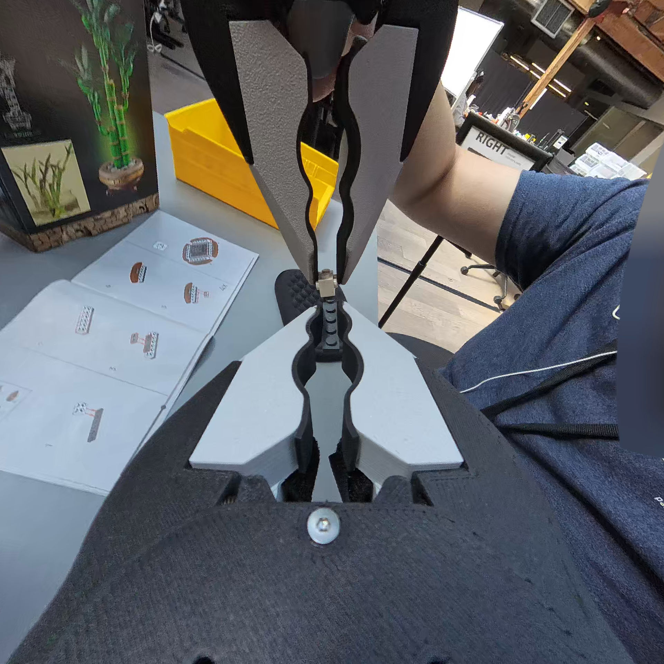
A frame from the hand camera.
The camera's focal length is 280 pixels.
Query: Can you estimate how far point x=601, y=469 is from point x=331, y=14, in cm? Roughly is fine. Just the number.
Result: 34
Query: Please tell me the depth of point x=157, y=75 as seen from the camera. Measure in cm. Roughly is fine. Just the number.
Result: 257
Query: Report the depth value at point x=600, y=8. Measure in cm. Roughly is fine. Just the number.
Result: 457
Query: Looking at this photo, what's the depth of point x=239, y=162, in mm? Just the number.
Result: 485
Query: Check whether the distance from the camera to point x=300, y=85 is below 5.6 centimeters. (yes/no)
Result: no
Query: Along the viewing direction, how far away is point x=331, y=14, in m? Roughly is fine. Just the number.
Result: 0.11
